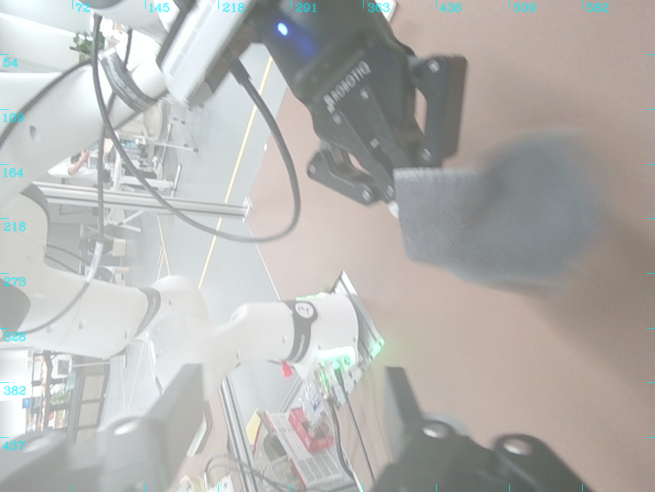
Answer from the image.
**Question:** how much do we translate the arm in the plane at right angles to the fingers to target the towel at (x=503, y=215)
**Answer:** Right: 0.128 metres; up: 0.055 metres

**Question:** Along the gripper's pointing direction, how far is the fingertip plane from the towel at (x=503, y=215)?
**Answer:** Roughly 0.118 metres

